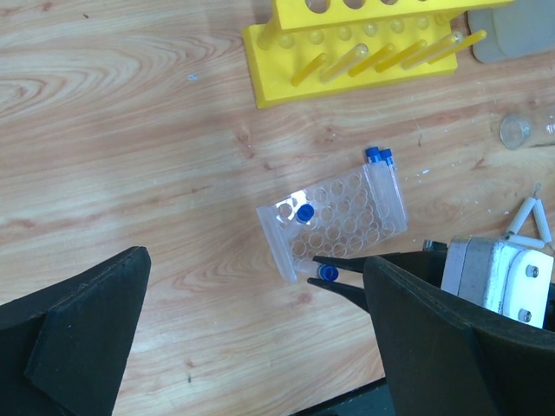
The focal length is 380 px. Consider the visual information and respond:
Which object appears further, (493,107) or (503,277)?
(493,107)

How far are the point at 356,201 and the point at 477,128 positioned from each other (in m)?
0.182

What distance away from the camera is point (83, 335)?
0.305 feet

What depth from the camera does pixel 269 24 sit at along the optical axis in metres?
0.321

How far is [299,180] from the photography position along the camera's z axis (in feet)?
1.272

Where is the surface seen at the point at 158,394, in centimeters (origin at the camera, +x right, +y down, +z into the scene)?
(-11.4, 17.9, 34.8)

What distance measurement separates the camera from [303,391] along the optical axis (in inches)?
15.46

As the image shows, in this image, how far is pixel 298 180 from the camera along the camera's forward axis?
0.388 metres

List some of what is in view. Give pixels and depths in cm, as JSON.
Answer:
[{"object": "white triangle", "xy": [531, 226], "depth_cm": 47.8}]

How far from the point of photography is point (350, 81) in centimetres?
38.7

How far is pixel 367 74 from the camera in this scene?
393 millimetres

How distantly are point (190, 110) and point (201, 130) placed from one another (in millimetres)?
21

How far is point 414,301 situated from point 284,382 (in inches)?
12.79

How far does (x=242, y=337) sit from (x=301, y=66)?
27.5cm

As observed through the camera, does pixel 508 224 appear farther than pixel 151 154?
Yes

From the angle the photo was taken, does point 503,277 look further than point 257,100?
No

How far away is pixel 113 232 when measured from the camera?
33.3 centimetres

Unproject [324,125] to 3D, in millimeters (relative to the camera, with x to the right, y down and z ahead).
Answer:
(48, -86, 394)
